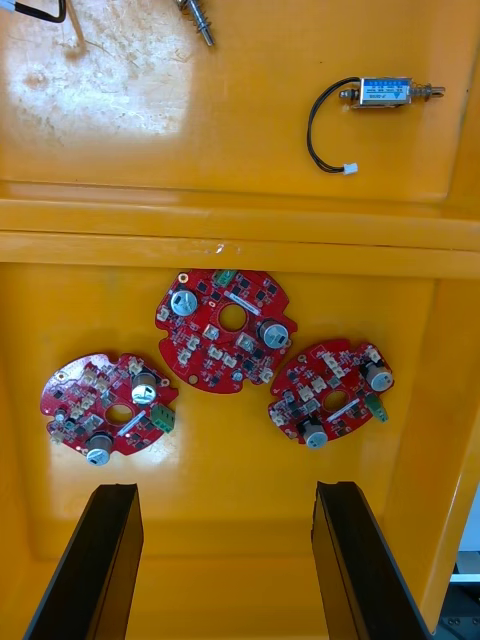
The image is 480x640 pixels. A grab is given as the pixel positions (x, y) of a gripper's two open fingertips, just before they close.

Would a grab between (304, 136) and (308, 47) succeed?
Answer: No

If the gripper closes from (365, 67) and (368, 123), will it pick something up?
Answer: Yes

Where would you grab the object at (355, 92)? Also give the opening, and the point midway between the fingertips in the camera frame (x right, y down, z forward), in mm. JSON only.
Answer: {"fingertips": [[368, 128], [375, 61]], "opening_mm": 35, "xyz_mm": [83, -126, 229]}

